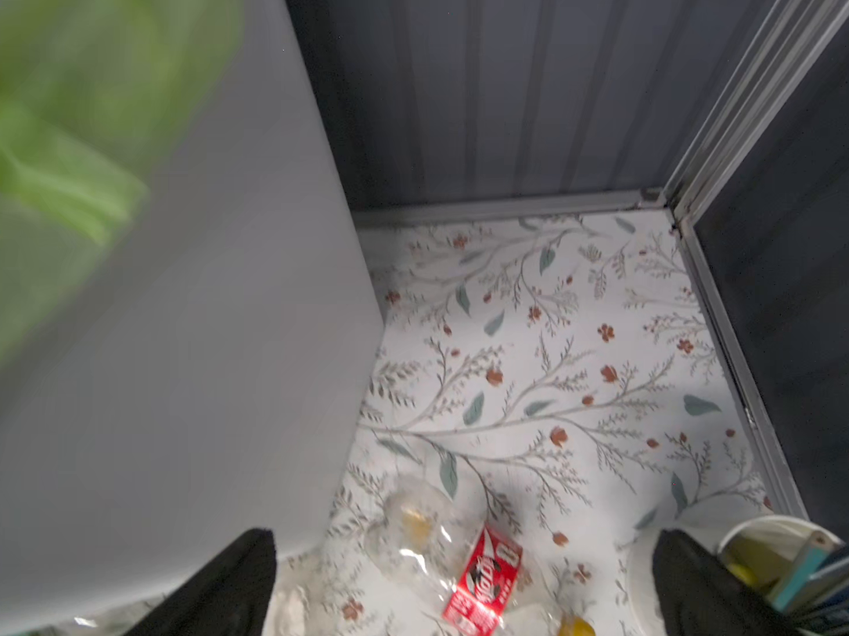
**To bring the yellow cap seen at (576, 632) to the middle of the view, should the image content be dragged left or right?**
left

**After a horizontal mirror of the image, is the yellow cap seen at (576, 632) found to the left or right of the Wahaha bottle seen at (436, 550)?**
left

